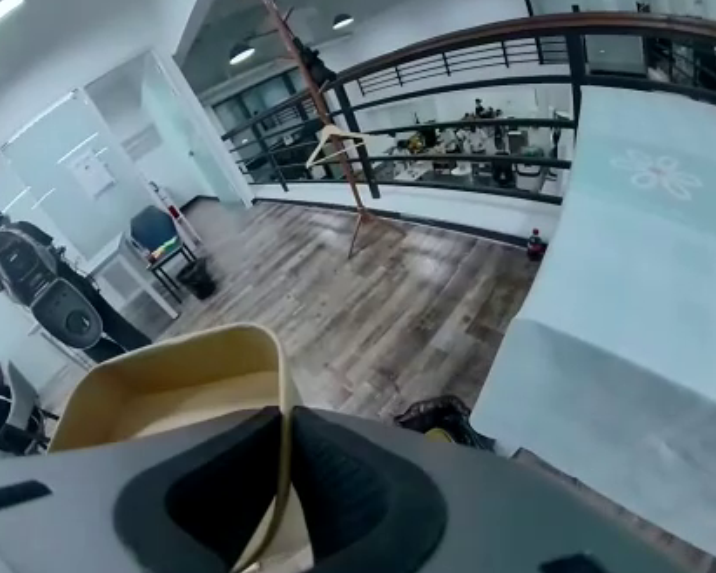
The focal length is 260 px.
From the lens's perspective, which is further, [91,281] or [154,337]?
[154,337]

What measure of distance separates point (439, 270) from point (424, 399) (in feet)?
2.190

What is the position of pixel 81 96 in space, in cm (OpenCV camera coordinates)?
(-266.6, -199.9, 135.3)

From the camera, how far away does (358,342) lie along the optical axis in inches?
47.52

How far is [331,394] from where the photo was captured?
104.8 centimetres

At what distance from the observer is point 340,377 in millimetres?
1099

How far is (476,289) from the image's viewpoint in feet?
4.013

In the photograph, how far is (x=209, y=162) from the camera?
2.900 m

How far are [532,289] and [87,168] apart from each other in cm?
342.5

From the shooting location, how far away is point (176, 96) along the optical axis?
2131mm

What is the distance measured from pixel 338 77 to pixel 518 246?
1.359 m

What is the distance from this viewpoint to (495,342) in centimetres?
102.2

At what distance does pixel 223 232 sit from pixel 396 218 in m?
2.080

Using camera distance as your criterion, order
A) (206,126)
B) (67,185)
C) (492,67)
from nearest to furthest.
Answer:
(67,185), (206,126), (492,67)

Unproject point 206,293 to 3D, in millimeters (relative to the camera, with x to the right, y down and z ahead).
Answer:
(-1181, 63, 1846)

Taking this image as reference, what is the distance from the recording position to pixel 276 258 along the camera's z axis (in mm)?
1952

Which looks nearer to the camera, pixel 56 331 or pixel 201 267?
pixel 56 331

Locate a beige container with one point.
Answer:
(171, 378)
